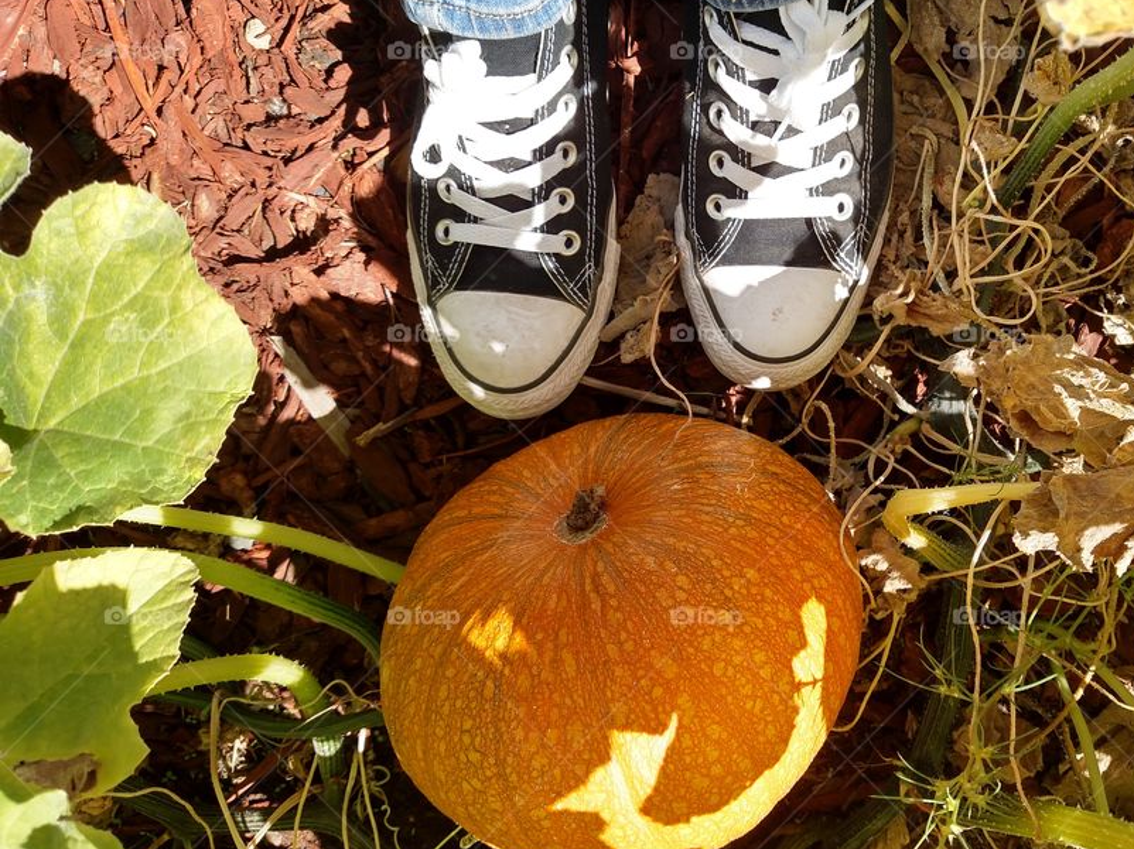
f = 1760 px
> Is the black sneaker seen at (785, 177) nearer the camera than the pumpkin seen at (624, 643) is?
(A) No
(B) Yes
(A) No
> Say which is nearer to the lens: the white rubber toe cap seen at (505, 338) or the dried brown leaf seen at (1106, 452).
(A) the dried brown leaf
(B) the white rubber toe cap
(A) the dried brown leaf
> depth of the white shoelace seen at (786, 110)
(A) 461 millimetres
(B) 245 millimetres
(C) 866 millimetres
(C) 866 millimetres
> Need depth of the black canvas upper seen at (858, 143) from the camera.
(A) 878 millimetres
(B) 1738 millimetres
(A) 878 millimetres
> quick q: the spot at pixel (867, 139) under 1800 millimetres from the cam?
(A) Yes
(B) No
(A) Yes
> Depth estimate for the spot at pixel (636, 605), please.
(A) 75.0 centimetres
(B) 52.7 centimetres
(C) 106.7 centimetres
(A) 75.0 centimetres
